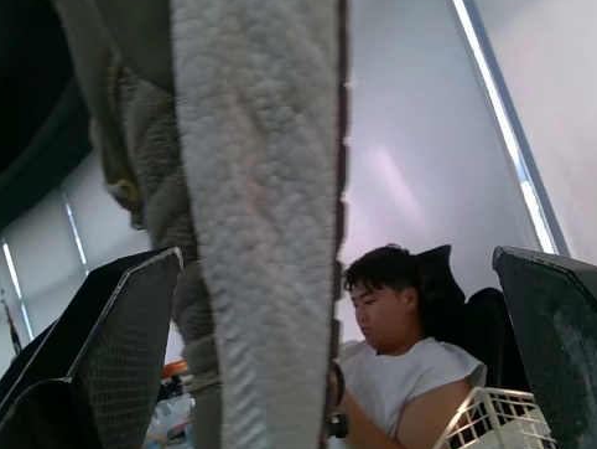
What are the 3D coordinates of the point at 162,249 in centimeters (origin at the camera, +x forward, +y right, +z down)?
(9.7, -2.7, 0.5)

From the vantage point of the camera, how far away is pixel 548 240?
1.039 m

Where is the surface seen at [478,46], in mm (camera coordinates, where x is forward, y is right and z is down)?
(1130, 420, -415)

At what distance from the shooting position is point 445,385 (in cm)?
98.2

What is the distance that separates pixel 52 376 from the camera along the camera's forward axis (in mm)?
62

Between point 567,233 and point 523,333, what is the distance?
3.472 feet

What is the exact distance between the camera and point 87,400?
64 millimetres

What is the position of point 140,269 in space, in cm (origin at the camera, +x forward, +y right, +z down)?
(8.6, -2.8, 0.8)

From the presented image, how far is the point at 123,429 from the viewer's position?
0.073 metres

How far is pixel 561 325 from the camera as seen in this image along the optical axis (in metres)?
0.077

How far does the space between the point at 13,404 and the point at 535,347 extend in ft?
0.273

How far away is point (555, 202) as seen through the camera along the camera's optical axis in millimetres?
1025

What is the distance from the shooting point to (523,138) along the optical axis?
1.069m

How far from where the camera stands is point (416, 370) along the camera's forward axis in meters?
1.036
